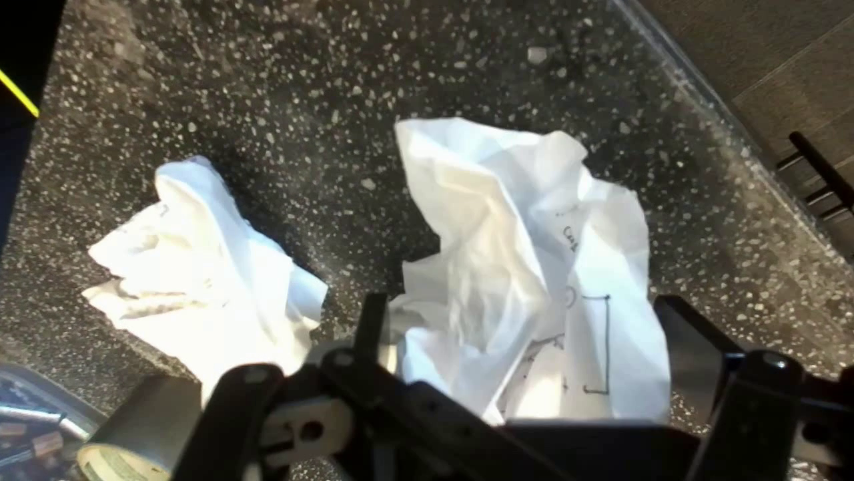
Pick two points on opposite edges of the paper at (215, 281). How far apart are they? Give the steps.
Real span ≈ 6.2 cm
Edge pixels: (154, 347), (261, 234)
Apparent span = √((261 − 154)² + (347 − 234)²) = 156 px
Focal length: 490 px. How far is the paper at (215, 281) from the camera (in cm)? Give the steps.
Distance = focal length × real span ÷ apparent span = 490 × 6.2 ÷ 156 = 19.5 cm
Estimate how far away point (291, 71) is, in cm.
16.3
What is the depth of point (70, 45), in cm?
18.1
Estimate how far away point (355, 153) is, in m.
0.174
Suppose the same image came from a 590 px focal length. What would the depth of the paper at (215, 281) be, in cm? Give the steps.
Distance = focal length × real span ÷ apparent span = 590 × 6.2 ÷ 156 = 23.4 cm
